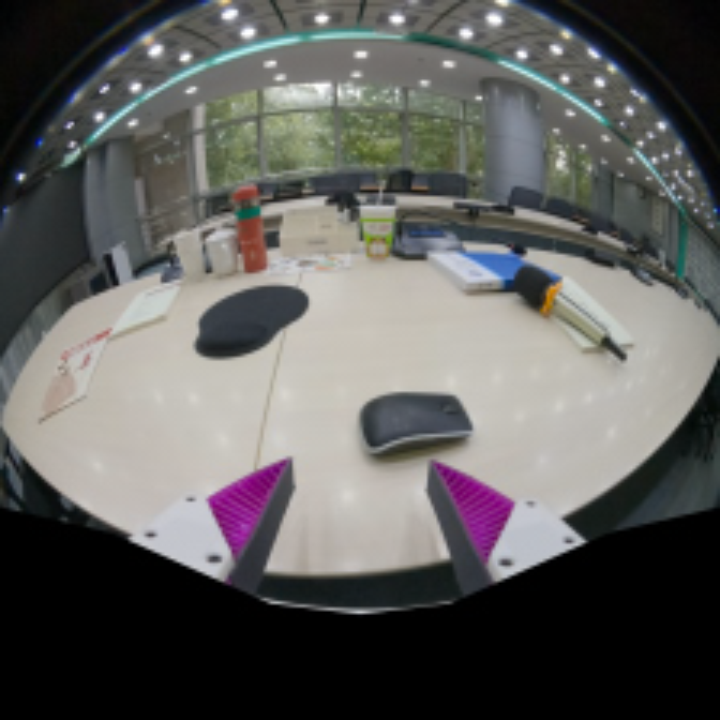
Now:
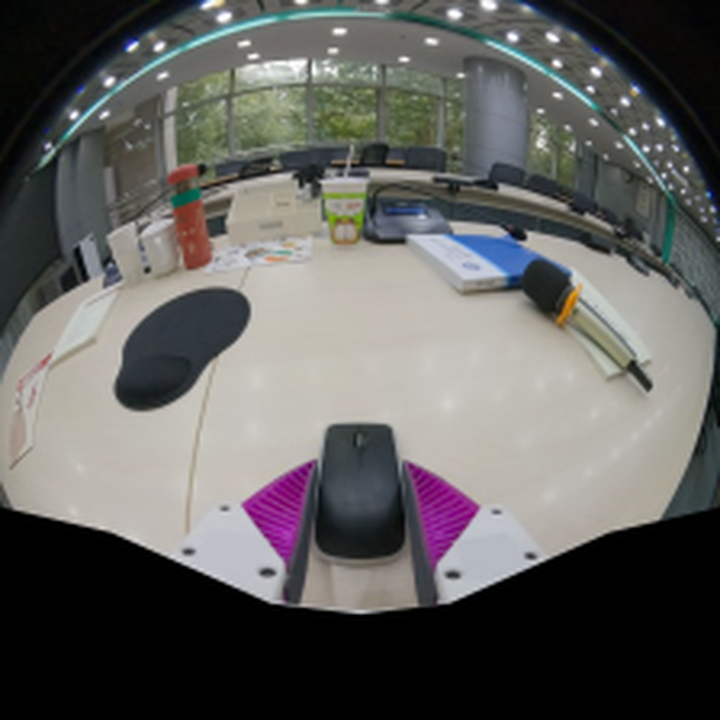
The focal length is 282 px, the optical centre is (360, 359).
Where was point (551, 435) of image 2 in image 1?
[528, 378]
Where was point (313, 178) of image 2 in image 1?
[351, 204]
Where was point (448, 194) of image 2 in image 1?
[468, 219]
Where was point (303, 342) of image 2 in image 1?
[351, 319]
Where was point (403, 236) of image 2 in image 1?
[424, 253]
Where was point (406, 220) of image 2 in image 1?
[428, 241]
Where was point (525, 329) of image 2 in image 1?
[515, 317]
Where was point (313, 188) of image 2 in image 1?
[351, 212]
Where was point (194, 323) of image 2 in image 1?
[264, 306]
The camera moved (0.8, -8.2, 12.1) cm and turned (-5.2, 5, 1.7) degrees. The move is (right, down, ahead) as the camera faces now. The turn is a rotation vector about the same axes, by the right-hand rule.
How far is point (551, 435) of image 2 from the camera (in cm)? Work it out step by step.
Match in image 1: (528, 378)
Lens distortion: too large to triangulate
Estimated depth ≈ 21.3 cm
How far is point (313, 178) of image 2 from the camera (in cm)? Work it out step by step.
Match in image 1: (351, 204)
Lens distortion: too large to triangulate
Estimated depth ≈ 54.3 cm
